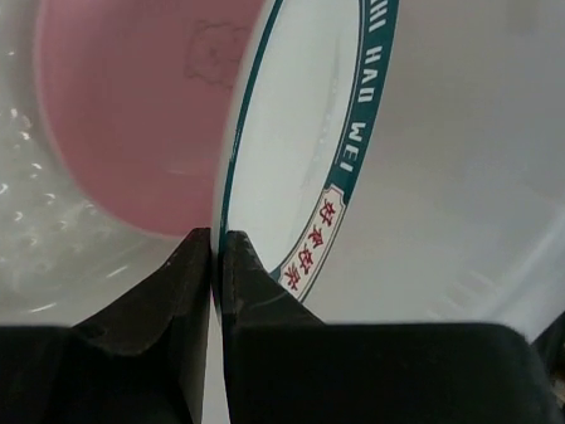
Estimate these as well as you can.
Work out how far point (14, 61) is from the camera's viewpoint. A rough figure will do. 8 inches
depth of point (161, 335)
A rough figure will do. 3 inches
Is point (286, 130) more in the foreground than point (210, 278)? nope
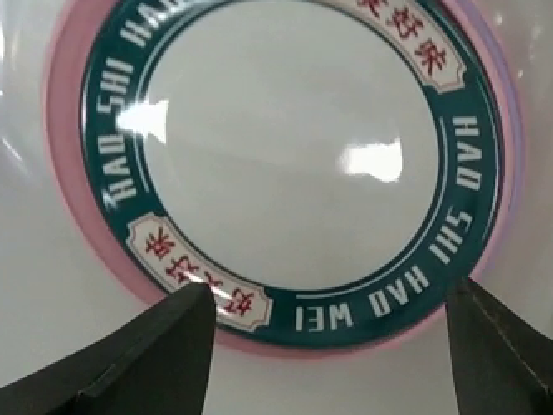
Work out how far point (474, 45) is from the camera's viewpoint. A rough figure will do. 10 inches
depth of point (442, 385)
A rough figure will do. 13 inches
Is point (244, 302) more in the foreground than point (406, 39)? nope
